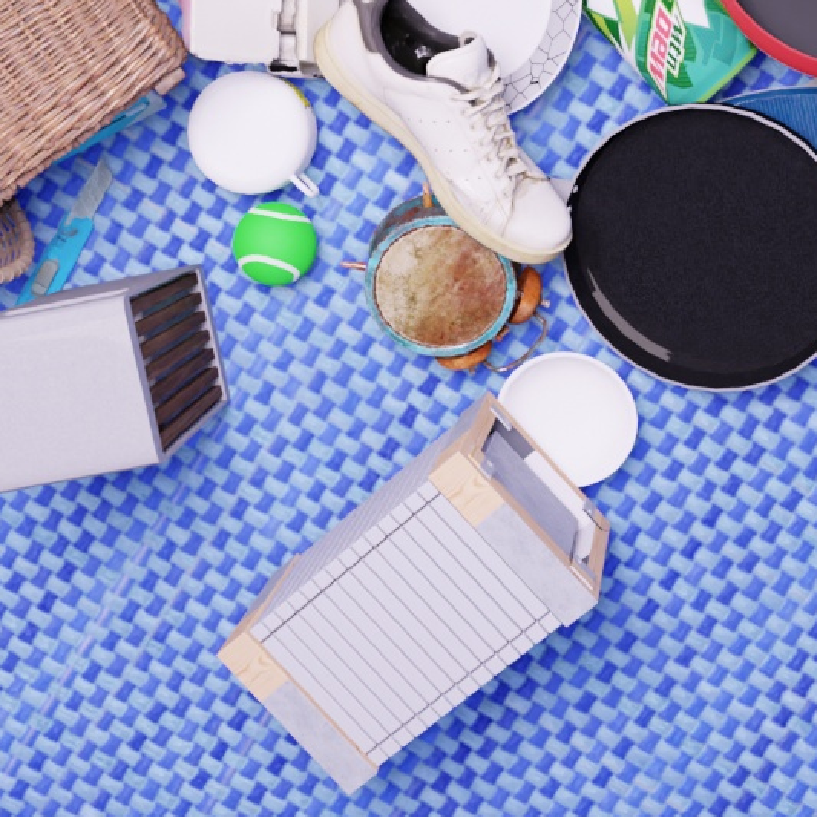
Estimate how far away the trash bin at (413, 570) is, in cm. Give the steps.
Endpoints: (281, 725), (568, 479)
Actual size ≈ 28.5 cm
Apparent size = sqrt((568 - 281)^2 + (725 - 479)^2) = 378 px
Focal length ≈ 1410 px
Depth = focal length * actual size / apparent size = 1410 * 28.5 / 378 = 106.3 cm
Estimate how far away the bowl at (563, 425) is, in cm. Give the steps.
Endpoints: (527, 359), (625, 462)
Actual size ≈ 11.2 cm
Apparent size = sqrt((625 - 527)^2 + (462 - 359)^2) = 142 px
Depth = focal length * actual size / apparent size = 1410 * 11.2 / 142 = 111.2 cm
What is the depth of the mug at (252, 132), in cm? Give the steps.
Endpoints: (187, 132), (316, 132)
Actual size ≈ 10.0 cm
Apparent size = 316 - 187 = 129 px
Depth = focal length * actual size / apparent size = 1410 * 10.0 / 129 = 109.3 cm
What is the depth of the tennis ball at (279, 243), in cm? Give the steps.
Endpoints: (231, 243), (317, 243)
Actual size ≈ 6.7 cm
Apparent size = 317 - 231 = 86 px
Depth = focal length * actual size / apparent size = 1410 * 6.7 / 86 = 109.8 cm
